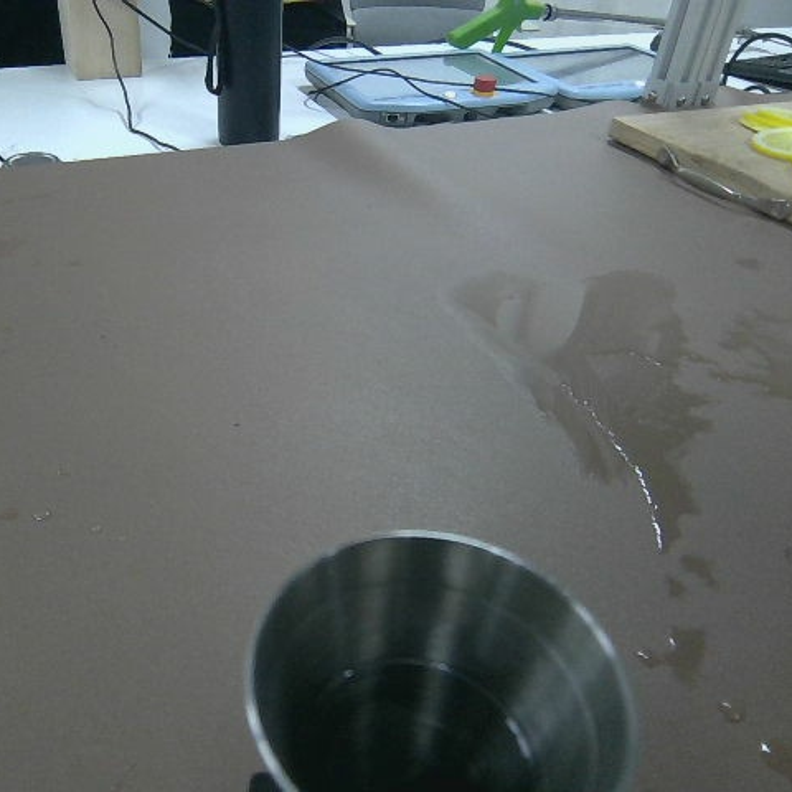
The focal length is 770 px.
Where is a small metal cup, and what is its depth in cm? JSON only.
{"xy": [419, 660], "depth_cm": 12.4}
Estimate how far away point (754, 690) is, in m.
0.230
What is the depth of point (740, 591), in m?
0.260
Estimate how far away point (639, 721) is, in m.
0.220
